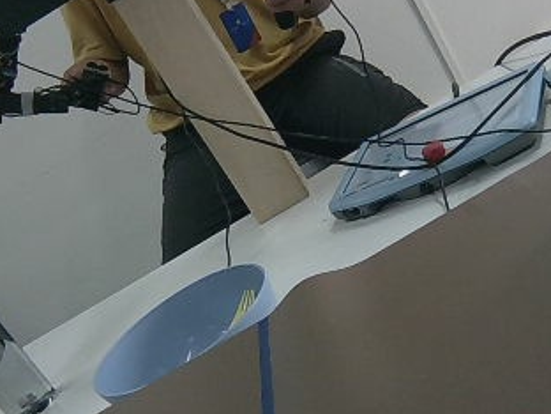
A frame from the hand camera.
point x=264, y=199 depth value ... 127 centimeters
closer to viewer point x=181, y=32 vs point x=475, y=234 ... Point x=475, y=234
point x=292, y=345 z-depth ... 61 centimeters
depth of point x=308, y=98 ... 155 centimeters
